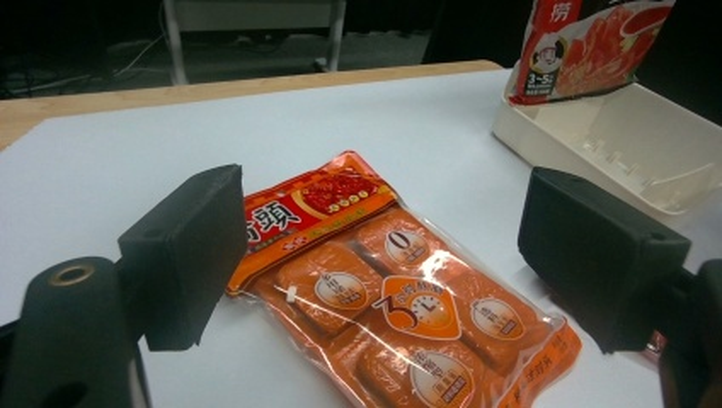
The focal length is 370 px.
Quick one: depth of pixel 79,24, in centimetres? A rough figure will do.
It's roughly 131 centimetres from the lens.

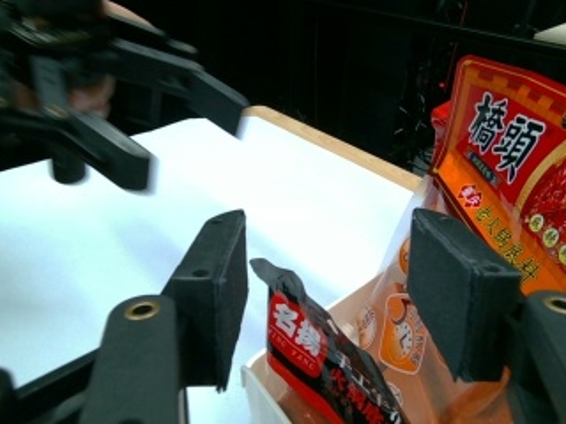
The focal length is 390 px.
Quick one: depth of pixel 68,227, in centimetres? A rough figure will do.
It's roughly 46 centimetres from the lens.

